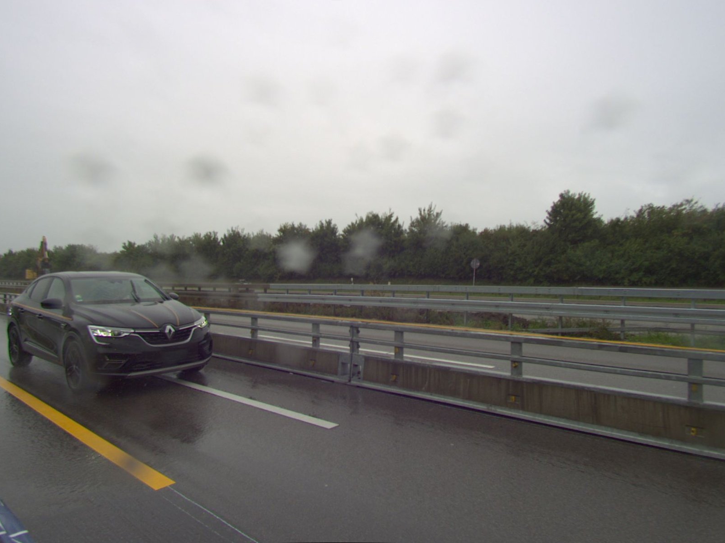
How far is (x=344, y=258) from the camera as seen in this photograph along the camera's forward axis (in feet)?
169

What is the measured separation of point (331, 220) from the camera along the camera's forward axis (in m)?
53.4

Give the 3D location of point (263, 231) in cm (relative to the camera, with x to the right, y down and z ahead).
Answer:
(-1375, -546, 6168)

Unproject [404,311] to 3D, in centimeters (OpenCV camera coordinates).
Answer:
(137, 129, 1495)

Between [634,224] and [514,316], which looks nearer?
[514,316]

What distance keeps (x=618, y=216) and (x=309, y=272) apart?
3129 cm

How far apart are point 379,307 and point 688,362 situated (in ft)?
28.7

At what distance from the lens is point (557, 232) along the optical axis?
3707 cm

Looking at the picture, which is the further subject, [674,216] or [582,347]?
[674,216]

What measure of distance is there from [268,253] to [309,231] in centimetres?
711

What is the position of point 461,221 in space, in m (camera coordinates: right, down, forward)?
(9.40, -4.64, 43.97)

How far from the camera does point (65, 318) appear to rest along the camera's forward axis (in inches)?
237

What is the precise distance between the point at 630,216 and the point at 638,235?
1553mm

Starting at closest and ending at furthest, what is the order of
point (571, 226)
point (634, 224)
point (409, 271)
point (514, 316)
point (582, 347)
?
point (582, 347) → point (514, 316) → point (634, 224) → point (571, 226) → point (409, 271)

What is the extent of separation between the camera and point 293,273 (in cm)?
5454

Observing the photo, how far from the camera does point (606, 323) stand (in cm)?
1106

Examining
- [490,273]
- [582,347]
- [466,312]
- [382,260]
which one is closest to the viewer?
[582,347]

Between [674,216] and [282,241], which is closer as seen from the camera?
[674,216]

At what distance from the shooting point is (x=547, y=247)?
36567mm

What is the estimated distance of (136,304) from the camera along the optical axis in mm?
6402

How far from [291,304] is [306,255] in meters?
34.8

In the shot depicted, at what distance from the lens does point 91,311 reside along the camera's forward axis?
239 inches

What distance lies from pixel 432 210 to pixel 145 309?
40543mm
